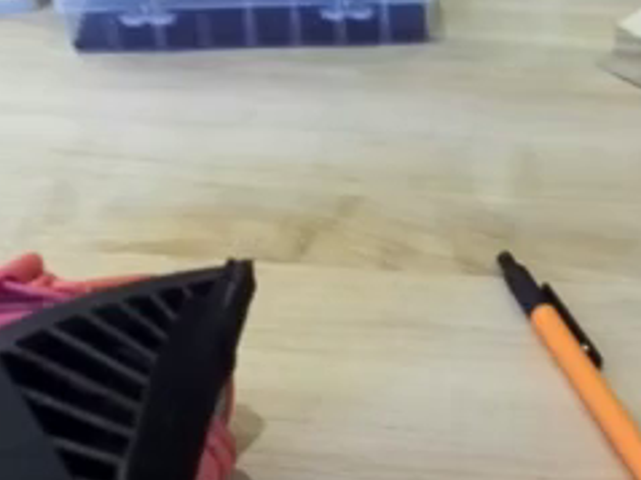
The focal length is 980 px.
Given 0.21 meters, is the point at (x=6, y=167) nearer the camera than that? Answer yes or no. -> No.
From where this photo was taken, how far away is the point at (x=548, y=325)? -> Approximately 0.363 meters.
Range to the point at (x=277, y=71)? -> Approximately 0.521 meters.
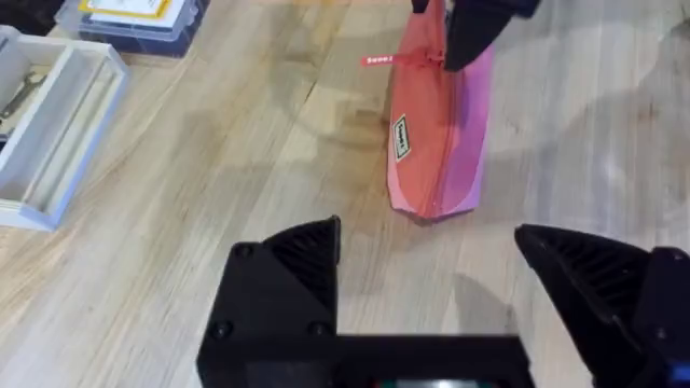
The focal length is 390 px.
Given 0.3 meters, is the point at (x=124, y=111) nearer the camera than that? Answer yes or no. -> No.
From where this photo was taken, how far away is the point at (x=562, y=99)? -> Approximately 0.405 meters.
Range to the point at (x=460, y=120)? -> Approximately 0.291 meters.
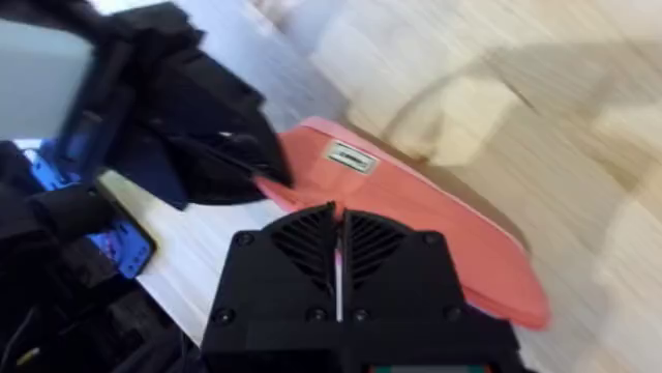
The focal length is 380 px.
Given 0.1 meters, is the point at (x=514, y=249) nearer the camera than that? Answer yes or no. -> No.
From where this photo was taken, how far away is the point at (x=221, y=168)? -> Approximately 0.239 meters.
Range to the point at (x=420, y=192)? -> Approximately 0.266 meters.
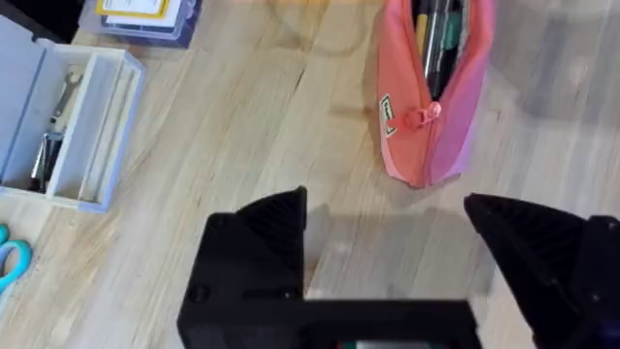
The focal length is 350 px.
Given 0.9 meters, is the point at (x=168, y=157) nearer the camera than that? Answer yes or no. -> Yes.
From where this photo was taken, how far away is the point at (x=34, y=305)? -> Approximately 0.394 meters.
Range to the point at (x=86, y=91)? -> Approximately 0.399 meters.
